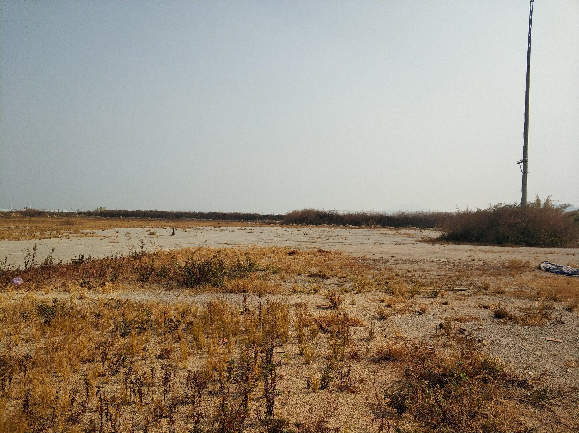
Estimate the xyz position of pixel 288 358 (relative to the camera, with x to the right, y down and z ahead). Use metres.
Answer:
(-0.01, 2.29, 5.51)

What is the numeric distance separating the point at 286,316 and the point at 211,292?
467cm

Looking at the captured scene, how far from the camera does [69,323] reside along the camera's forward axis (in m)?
6.61

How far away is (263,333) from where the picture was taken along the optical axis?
6.37m

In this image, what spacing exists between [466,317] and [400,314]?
1.49 m

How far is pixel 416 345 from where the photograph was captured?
573 cm

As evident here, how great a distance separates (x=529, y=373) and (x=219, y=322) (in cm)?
522

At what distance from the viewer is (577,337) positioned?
6.77 meters

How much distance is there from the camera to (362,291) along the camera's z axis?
37.7 feet

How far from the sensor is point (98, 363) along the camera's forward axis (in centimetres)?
522

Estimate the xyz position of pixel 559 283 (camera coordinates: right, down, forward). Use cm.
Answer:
(975, 243, 1233)

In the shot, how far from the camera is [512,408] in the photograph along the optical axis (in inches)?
157

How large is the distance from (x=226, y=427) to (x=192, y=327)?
3.47 meters

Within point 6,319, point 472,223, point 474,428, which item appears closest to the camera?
point 474,428

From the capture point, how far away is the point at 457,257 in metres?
20.5

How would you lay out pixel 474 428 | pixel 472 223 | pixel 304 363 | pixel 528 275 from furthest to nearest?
1. pixel 472 223
2. pixel 528 275
3. pixel 304 363
4. pixel 474 428

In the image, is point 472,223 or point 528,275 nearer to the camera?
point 528,275

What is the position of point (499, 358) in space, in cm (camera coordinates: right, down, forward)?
(330, 223, 536)

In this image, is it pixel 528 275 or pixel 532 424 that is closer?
pixel 532 424

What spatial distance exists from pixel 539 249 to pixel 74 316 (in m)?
30.2

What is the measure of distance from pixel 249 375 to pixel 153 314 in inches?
146

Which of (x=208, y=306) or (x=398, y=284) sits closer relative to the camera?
(x=208, y=306)

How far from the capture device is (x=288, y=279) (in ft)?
44.9
